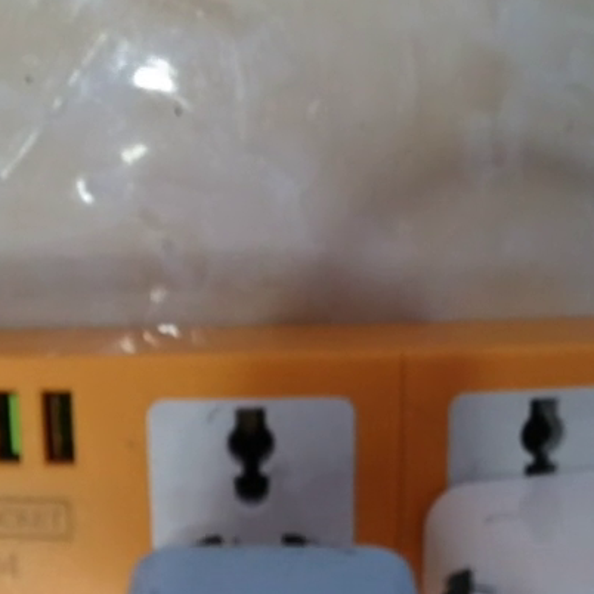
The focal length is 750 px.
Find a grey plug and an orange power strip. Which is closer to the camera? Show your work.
Grey plug: pixel (266, 588), depth ~ 9.7 cm
Orange power strip: pixel (407, 361), depth ~ 12.1 cm
Compare the depths: 9.7 < 12.1
Closer: grey plug
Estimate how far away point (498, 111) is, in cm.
15.0
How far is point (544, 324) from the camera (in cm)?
14.4
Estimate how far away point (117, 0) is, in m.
0.148
